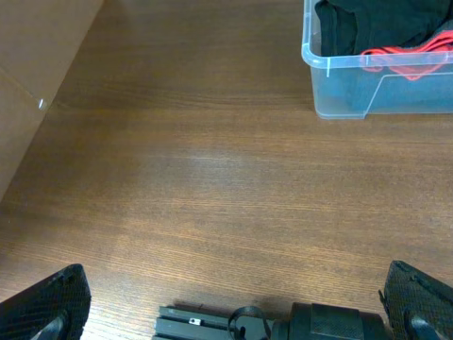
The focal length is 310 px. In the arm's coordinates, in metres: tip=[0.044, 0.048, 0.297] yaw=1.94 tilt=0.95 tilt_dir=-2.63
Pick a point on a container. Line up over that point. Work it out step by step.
Container: at (409, 94)
Going straight down, the gripper lands at: (287, 316)
Error right in the image ≈ 0.179 m
Error up in the image ≈ 0.265 m
Image right, in the arm's axes = (cos(yaw), sin(yaw)) = (cos(1.94), sin(1.94)) = (-0.361, 0.933)
Image up, in the arm's axes = (-sin(yaw), cos(yaw)) = (-0.933, -0.361)
Move = error right × image right + error up × image up = 0.179 × (-0.361, 0.933) + 0.265 × (-0.933, -0.361) = (-0.312, 0.071) m
New position = tip + move = (0.044, 0.048) + (-0.312, 0.071) = (-0.268, 0.119) m
Distance to move = √((-0.312)² + 0.071²) = 0.320 m
Lined up before the move (within 0.02 m)? 0.320 ≥ 0.02, so no
